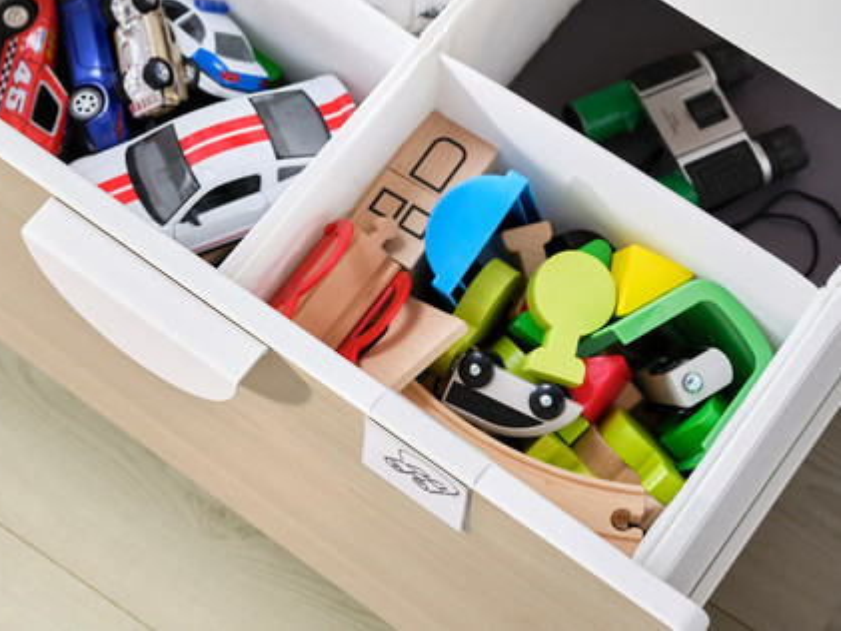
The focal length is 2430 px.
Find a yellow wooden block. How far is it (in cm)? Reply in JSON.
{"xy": [644, 278], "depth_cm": 151.7}
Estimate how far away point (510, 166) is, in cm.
158.5
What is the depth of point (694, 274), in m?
1.533
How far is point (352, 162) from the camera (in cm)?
151.2
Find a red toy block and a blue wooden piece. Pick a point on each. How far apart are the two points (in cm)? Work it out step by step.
Red toy block: pixel (602, 384), depth ≈ 150.6 cm
Blue wooden piece: pixel (472, 226), depth ≈ 152.9 cm
Gap across the image ≈ 12.5 cm
Depth gap = 152.9 − 150.6 = 2.3 cm
Total distance = √(gap across the image² + depth gap²) = √(12.5² + 2.3²) = 12.7 cm
